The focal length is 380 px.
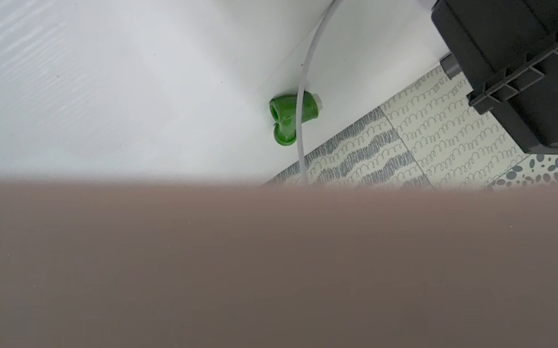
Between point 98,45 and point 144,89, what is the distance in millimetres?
48

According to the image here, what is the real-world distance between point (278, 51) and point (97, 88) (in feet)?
0.361

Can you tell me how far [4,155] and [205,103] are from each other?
0.353 ft

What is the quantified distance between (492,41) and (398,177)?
1.672 feet

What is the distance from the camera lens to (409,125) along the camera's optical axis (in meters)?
0.789

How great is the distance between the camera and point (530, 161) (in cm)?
75.3

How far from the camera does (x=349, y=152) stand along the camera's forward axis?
0.805 meters

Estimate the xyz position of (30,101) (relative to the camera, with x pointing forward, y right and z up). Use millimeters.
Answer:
(163, -101, 29)

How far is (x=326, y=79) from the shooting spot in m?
0.347

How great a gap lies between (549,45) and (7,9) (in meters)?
0.303

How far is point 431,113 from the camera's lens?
784 mm

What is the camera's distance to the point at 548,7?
23.8 cm

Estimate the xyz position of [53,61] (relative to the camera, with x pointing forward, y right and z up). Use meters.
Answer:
(0.149, -0.085, 0.041)

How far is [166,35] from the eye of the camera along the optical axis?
0.556 feet

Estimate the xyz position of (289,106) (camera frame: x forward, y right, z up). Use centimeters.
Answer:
(33.3, 1.1, 5.7)

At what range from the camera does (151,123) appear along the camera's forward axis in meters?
0.240

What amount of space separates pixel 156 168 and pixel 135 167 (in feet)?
0.091

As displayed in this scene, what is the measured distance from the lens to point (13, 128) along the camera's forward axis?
0.573ft
